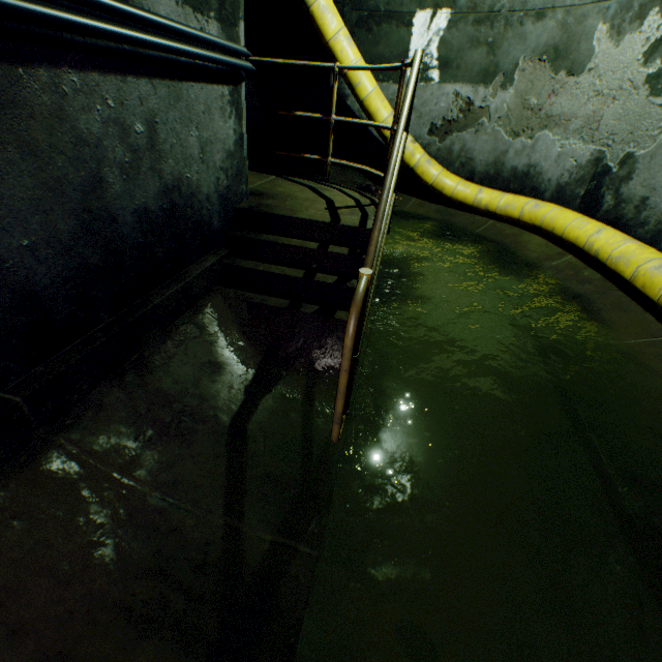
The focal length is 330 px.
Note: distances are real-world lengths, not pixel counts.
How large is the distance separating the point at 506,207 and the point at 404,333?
12.3 feet

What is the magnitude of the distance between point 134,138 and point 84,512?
1902 millimetres

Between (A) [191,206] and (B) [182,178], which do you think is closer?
(B) [182,178]

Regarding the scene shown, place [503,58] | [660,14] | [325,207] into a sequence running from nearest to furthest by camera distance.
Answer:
[325,207] → [660,14] → [503,58]

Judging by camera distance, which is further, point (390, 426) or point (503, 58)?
point (503, 58)

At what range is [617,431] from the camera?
2.35 metres

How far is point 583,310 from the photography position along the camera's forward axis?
3746 mm

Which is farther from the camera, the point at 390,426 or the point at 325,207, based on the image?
the point at 325,207

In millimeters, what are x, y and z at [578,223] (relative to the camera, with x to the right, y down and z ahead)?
(3386, -1463, 4523)

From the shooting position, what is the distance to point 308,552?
156cm

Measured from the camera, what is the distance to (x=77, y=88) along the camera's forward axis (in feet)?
4.85

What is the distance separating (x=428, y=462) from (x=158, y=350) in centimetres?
189

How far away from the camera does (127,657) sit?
46.7 inches

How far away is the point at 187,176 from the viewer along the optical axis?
235 cm

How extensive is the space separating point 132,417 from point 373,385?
1702 mm

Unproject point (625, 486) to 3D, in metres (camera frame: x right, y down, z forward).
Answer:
(1.78, 0.94, 2.00)

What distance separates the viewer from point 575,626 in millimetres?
1521

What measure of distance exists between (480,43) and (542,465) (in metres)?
6.53

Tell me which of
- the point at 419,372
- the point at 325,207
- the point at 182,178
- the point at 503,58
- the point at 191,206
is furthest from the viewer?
the point at 503,58

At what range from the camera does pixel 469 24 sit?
536 centimetres

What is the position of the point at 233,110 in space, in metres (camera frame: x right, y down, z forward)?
(-0.81, -1.82, 2.73)

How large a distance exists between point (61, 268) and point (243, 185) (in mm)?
1986

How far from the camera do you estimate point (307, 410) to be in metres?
2.25
